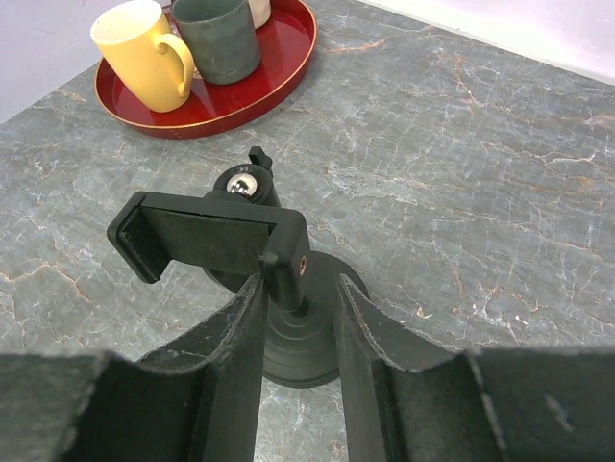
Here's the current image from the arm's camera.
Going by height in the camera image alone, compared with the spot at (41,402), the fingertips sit higher.
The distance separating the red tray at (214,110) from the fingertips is 371 mm.
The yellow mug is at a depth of 401 mm.
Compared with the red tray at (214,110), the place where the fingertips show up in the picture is lower.
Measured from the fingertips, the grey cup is 369 mm away.
